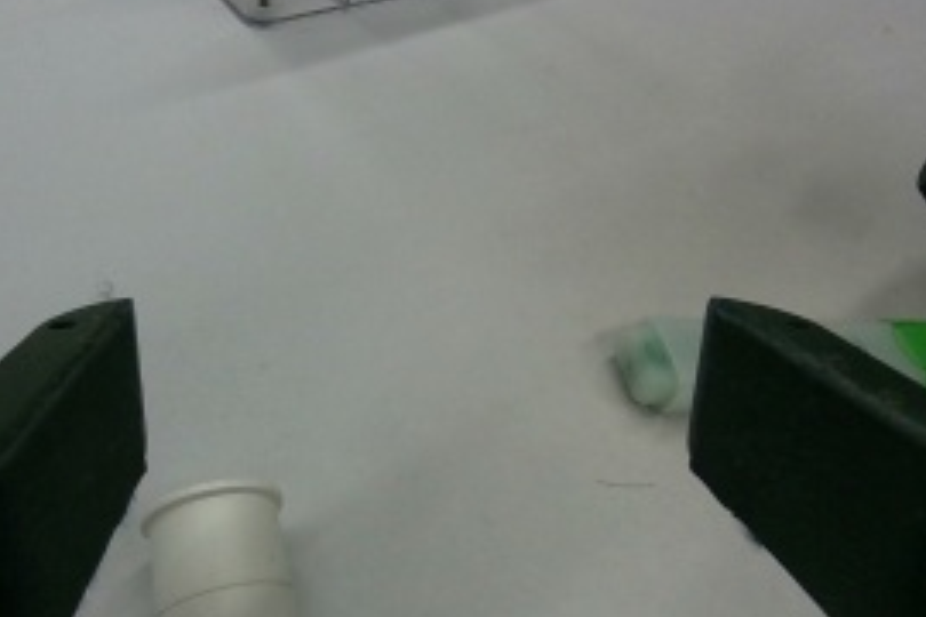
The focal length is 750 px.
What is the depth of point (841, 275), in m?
0.238
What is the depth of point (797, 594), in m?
0.162
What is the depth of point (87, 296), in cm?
18.4
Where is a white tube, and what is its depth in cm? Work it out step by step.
Position in the image: (210, 529)
Opposite edges: (160, 604), (289, 585)
Size in pixels = √((289 - 160)² + (604 - 585)²) = 130 px
Physical size ≈ 2.2 cm
Depth = focal length × physical size / size in pixels = 750 × 2.2 / 130 = 12.7 cm
